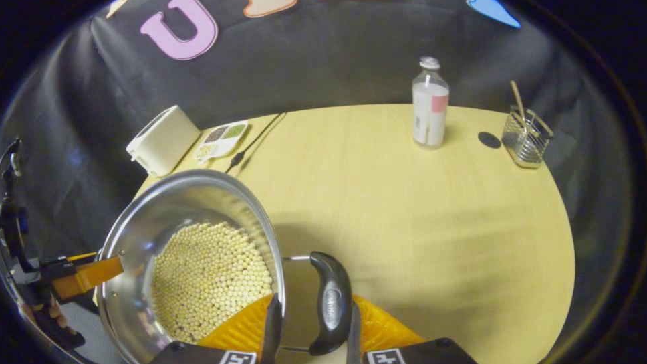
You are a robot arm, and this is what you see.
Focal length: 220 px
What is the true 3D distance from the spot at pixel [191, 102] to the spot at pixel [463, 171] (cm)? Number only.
66.2
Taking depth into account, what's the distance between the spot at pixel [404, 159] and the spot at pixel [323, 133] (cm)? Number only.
14.9
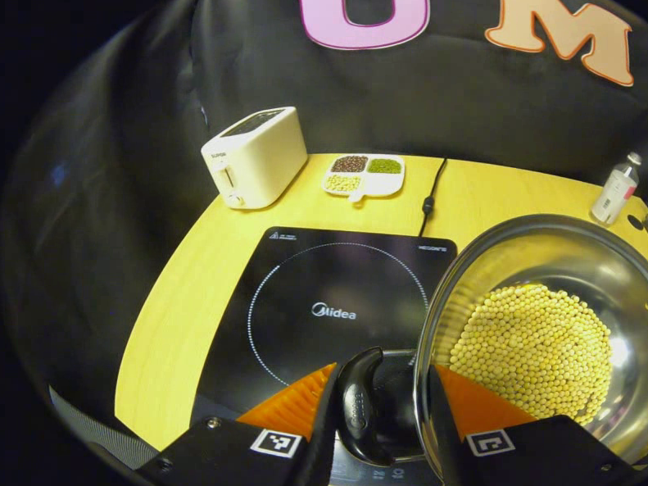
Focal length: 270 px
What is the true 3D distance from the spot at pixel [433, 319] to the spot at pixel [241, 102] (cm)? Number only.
70.0
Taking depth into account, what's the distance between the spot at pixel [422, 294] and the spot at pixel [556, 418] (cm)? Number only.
22.1
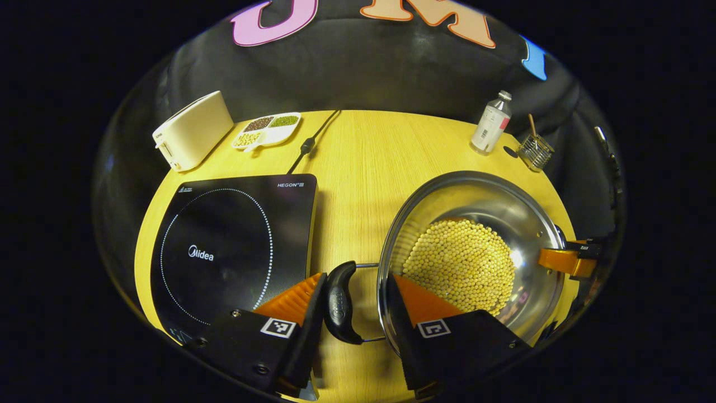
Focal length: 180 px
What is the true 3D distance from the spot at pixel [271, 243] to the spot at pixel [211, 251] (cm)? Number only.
8.3
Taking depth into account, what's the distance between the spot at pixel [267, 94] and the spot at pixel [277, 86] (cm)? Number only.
4.6
